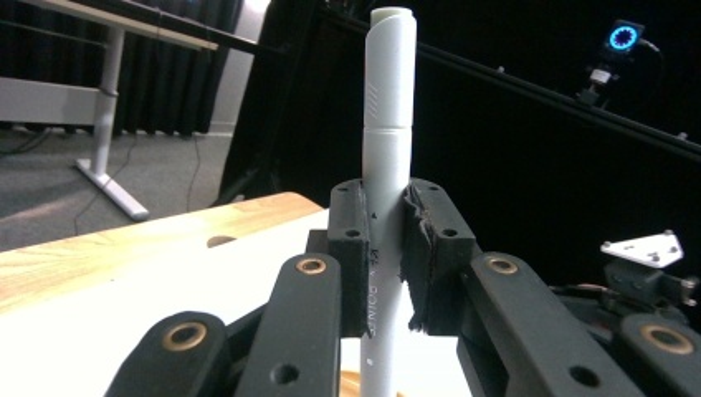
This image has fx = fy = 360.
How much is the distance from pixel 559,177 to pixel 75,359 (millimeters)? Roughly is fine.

About 1097 mm.

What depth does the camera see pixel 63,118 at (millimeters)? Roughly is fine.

About 1449 mm.

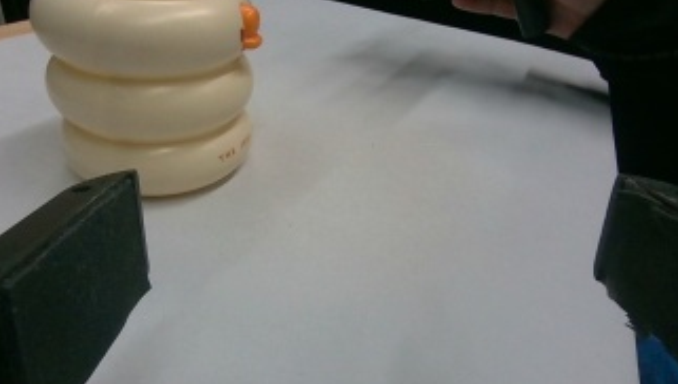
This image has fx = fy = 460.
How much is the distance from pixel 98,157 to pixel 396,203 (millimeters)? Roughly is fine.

About 159 mm.

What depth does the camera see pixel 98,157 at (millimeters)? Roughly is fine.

About 223 mm.

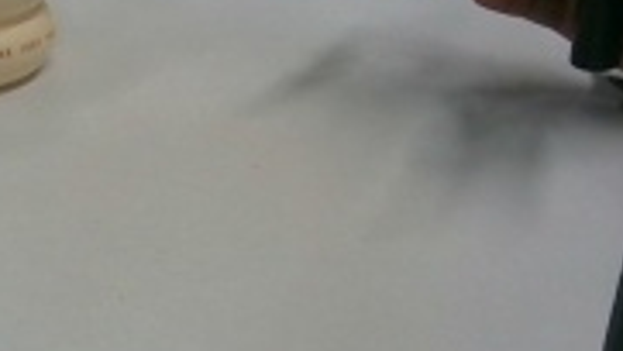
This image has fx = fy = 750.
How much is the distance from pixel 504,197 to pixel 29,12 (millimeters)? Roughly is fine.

About 229 mm.

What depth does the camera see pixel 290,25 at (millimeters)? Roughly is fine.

About 486 mm.

